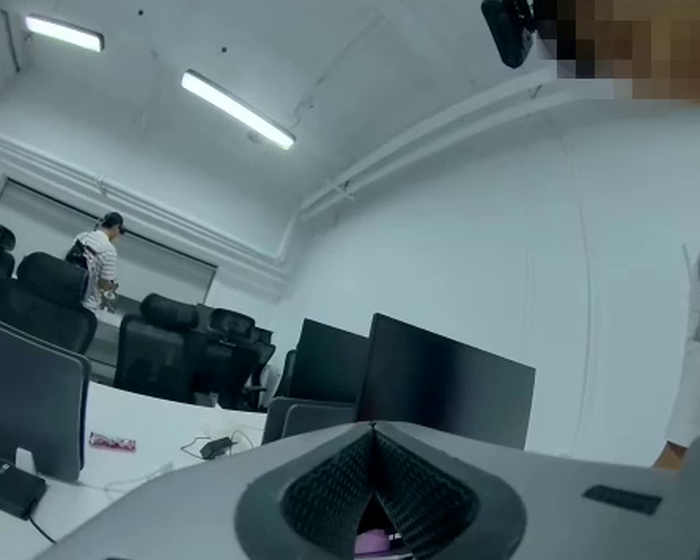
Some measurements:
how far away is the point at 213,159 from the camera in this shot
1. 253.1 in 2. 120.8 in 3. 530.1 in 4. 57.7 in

2

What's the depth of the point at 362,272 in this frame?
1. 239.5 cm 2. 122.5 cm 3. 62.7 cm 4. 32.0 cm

1

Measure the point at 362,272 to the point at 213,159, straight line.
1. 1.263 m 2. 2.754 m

2

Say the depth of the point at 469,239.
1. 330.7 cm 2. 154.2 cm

2

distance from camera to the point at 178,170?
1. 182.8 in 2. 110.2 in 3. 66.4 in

2

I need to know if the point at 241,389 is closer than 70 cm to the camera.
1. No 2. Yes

1

